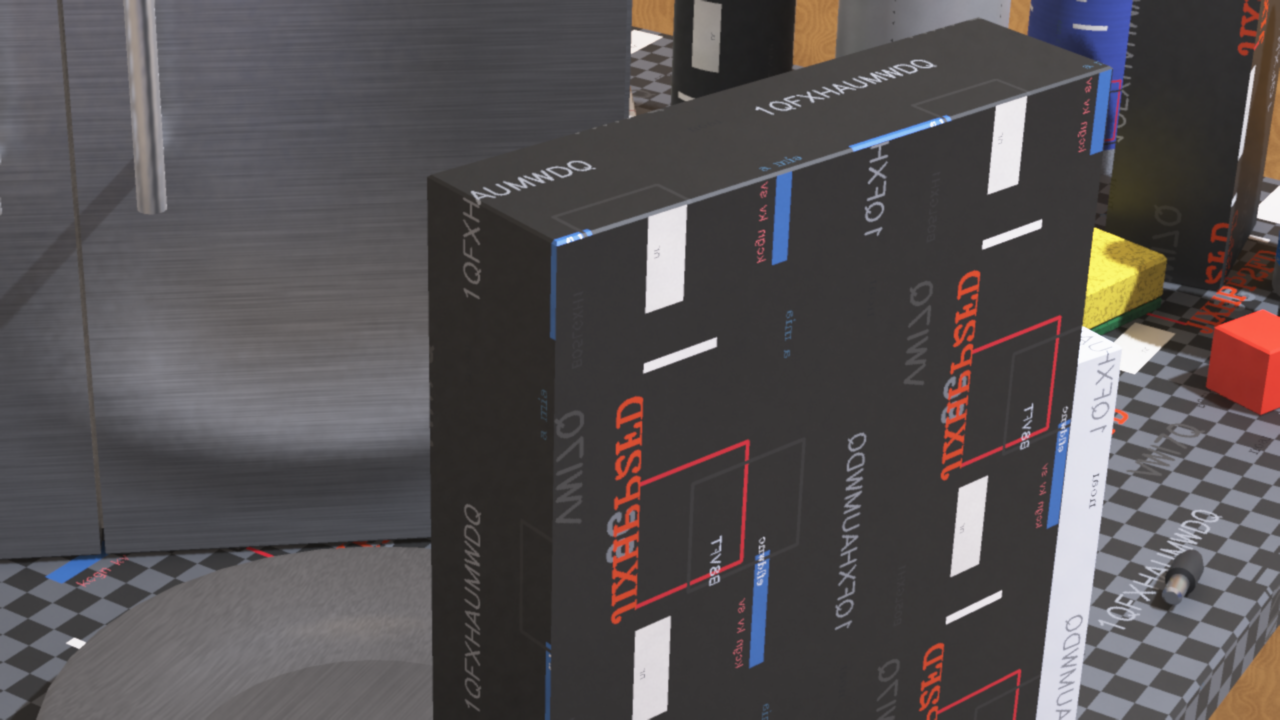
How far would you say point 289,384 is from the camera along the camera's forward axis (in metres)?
1.027

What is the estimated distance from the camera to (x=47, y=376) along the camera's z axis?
3.312 ft

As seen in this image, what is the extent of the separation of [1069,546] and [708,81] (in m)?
0.554

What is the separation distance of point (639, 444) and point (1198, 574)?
0.427 metres

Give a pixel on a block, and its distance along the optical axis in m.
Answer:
(1247,362), 1.188 m

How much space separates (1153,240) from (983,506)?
1.756ft

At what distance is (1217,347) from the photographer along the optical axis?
120.1 cm

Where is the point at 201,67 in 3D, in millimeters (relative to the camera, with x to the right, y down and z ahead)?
(-164, -110, 961)

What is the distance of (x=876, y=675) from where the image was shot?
0.806 meters

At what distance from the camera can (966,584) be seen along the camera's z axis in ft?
2.692

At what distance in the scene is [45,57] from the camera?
951mm

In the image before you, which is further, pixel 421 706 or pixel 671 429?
pixel 421 706

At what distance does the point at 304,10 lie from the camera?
0.957 metres

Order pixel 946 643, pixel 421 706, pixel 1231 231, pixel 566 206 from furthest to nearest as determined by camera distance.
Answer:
pixel 1231 231
pixel 421 706
pixel 946 643
pixel 566 206

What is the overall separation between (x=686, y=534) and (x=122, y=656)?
317 millimetres

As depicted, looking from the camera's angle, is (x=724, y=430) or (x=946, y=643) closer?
(x=724, y=430)

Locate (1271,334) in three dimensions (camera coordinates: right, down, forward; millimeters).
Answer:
(293, -12, 1192)

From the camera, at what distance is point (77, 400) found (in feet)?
3.334
